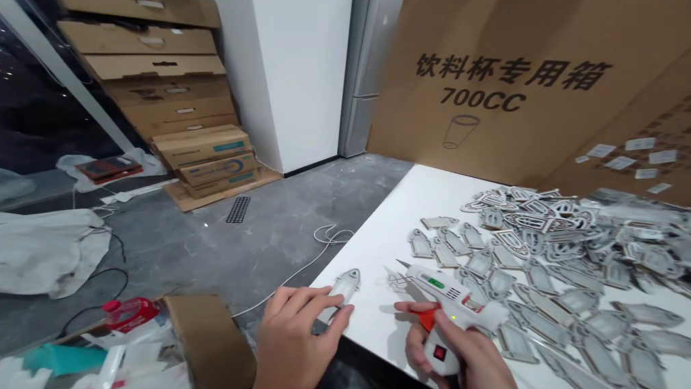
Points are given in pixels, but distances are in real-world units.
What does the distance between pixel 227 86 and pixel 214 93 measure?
0.326 ft

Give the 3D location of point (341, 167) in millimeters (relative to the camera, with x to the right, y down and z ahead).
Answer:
(-46, -304, 1894)

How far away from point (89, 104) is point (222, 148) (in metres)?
0.731

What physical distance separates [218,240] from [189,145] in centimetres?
73.5

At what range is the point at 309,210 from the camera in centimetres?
142.0

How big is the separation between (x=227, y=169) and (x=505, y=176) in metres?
1.437

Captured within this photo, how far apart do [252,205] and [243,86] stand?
1.023 meters

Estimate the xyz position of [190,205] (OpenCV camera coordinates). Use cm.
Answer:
(-103.0, 9.4, 135.6)

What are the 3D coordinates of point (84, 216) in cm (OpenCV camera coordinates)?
(-132.0, 14.9, 97.7)

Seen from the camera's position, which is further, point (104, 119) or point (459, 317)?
point (104, 119)

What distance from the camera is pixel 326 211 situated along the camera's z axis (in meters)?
1.421

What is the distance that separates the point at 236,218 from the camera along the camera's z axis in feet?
4.321

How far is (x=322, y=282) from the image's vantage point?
0.320 meters

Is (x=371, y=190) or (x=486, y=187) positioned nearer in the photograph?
(x=486, y=187)

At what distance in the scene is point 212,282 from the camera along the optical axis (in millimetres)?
967

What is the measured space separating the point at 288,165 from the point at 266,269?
0.976m

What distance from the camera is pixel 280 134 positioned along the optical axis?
144.3cm

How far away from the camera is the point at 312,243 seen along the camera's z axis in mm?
1200

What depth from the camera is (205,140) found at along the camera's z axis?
1.204 m

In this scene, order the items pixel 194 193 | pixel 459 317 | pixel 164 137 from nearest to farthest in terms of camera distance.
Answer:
1. pixel 459 317
2. pixel 164 137
3. pixel 194 193

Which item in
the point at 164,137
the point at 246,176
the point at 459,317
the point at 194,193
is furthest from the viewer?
the point at 246,176

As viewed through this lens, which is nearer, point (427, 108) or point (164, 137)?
point (427, 108)

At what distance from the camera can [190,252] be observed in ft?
3.615
